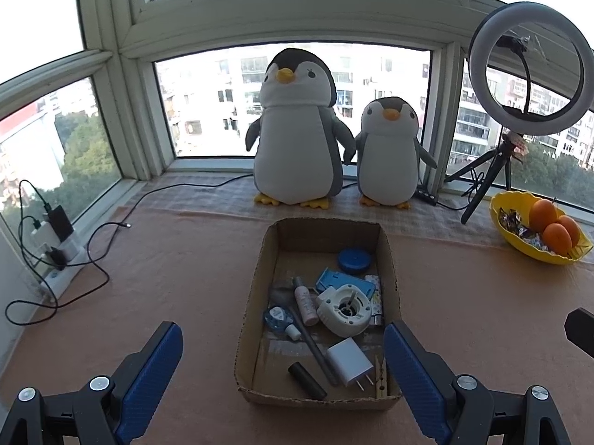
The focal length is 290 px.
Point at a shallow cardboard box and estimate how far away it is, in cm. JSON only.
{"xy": [318, 235], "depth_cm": 43.5}
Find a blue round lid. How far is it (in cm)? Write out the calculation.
Pixel: (354, 261)
Endpoints: (337, 261), (371, 261)
Size in the image = 371 - 337 = 34 px
Physical size ~ 5.1 cm
Depth = focal length * physical size / size in the image = 290 * 5.1 / 34 = 43.5 cm
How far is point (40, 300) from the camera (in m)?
0.385
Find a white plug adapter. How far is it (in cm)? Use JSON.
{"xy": [349, 361], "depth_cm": 28.6}
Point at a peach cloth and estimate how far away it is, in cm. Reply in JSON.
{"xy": [177, 272], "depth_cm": 44.5}
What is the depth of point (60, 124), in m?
0.444
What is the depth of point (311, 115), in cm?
45.7
